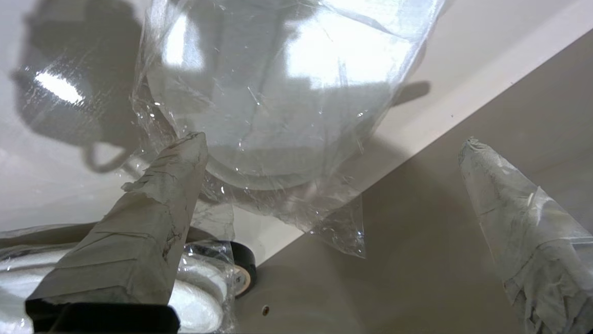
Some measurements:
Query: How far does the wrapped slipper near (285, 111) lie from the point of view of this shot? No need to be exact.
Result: 18 centimeters or so.
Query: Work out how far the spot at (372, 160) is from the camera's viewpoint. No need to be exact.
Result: Looks like 23 centimeters.
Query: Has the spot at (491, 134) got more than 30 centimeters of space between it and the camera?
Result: No.
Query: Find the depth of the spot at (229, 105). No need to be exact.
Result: Close to 17 centimeters.
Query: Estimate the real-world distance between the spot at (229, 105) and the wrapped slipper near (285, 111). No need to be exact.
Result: Somewhere around 3 centimeters.
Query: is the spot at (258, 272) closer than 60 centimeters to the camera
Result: Yes.
